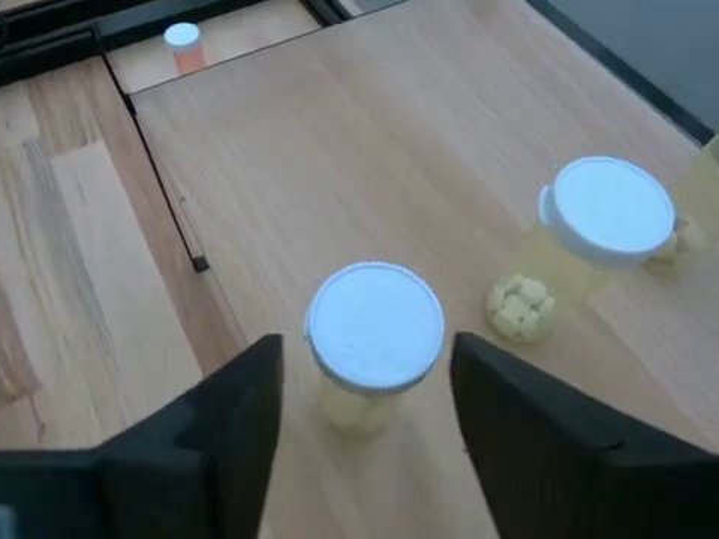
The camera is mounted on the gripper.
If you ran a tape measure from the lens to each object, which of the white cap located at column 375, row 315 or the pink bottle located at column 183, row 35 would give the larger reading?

the pink bottle

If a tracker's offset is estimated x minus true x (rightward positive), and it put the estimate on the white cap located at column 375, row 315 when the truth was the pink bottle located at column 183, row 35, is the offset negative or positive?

positive

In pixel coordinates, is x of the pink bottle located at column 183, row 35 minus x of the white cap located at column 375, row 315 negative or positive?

negative

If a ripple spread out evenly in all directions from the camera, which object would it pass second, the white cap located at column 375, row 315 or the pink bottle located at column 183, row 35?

the pink bottle

